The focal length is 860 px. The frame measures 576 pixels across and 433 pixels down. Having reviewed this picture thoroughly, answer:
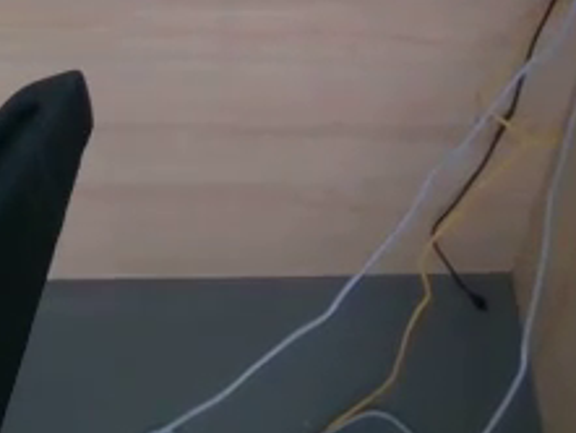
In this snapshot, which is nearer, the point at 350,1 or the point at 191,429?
the point at 350,1

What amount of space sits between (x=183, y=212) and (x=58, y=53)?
299mm

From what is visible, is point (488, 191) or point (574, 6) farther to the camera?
point (488, 191)

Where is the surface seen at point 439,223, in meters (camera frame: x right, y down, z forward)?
(0.204, 0.010, 1.163)

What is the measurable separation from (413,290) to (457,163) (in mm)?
236

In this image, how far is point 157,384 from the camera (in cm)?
116.2

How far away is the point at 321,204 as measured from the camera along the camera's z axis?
1136 mm

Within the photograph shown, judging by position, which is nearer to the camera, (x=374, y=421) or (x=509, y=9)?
(x=509, y=9)

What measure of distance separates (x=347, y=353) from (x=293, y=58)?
441 millimetres

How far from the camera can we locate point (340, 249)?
1211 mm

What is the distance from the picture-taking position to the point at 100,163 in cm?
108.3

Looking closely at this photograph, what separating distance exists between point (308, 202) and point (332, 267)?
0.146 meters

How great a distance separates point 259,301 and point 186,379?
145 mm

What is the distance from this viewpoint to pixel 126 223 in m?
1.169

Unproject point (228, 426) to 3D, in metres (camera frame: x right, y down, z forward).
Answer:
(-0.078, 0.268, 1.134)

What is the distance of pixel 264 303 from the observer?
122.1 centimetres

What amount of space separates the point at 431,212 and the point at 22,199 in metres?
1.064

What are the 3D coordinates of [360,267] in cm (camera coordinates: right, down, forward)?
(10.3, 7.4, 124.3)

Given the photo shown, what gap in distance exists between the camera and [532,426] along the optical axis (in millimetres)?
1137

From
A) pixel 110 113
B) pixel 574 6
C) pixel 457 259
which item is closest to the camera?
pixel 574 6

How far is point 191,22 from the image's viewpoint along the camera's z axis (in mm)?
901

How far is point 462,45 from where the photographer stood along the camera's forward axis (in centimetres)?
92.2

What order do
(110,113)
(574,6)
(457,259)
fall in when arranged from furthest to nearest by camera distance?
1. (457,259)
2. (110,113)
3. (574,6)
